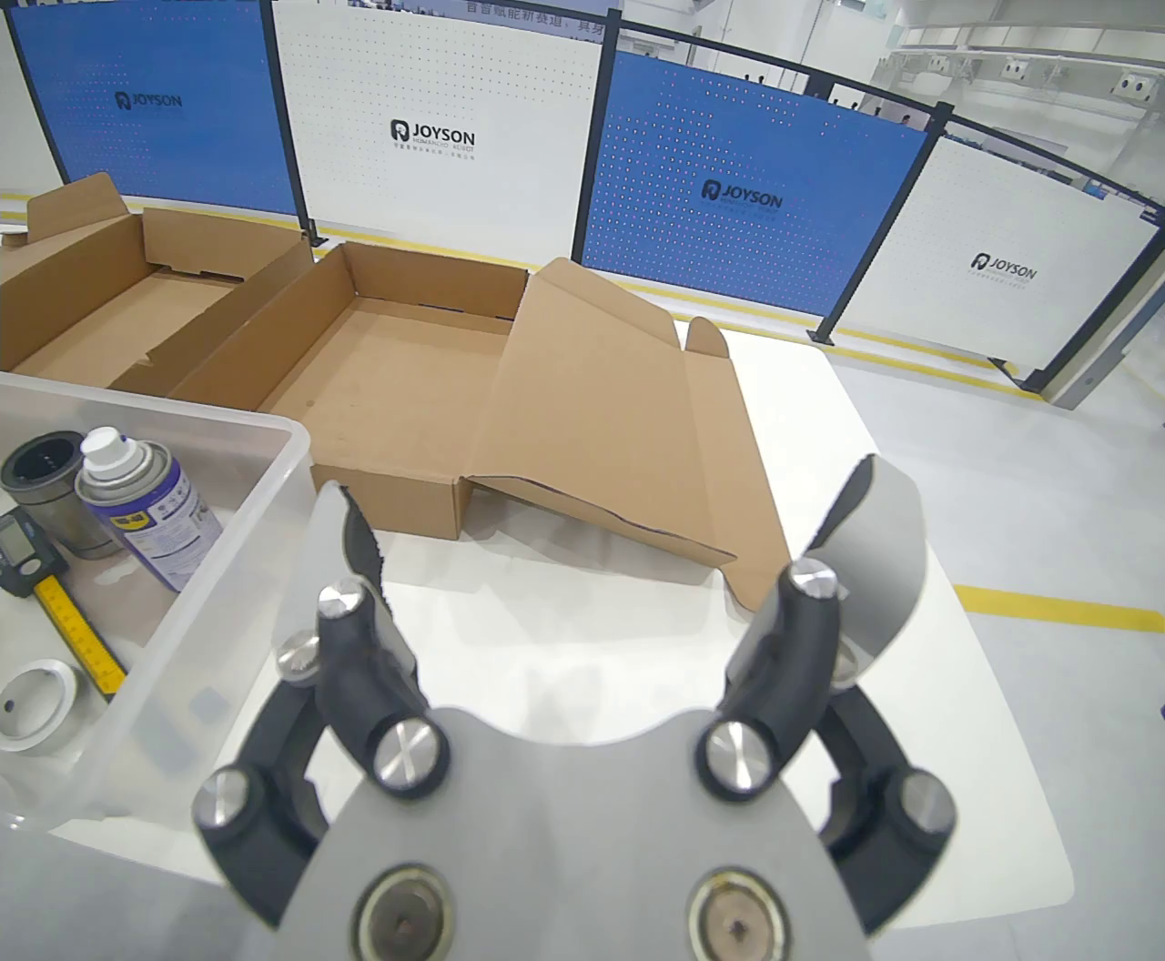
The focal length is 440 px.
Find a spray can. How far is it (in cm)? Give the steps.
Pixel: (135, 485)
Edge pixels: (114, 531), (180, 466)
Size in the image = sqrt((180 - 114)**2 + (531 - 466)**2) = 93 px
Real size ~ 4.6 cm
Depth = focal length * real size / size in the image = 440 * 4.6 / 93 = 21.8 cm
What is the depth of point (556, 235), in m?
2.279
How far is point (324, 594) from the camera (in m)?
0.085
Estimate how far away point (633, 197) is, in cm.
211.3
